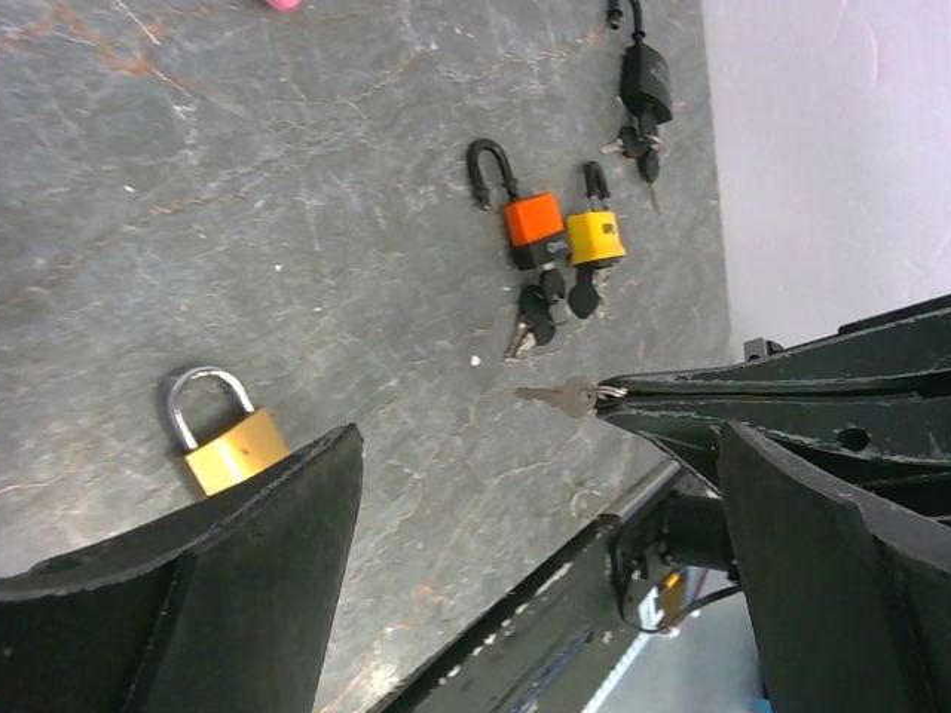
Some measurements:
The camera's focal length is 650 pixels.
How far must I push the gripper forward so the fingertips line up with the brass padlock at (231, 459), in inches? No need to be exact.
2 inches

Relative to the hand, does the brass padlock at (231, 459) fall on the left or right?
left

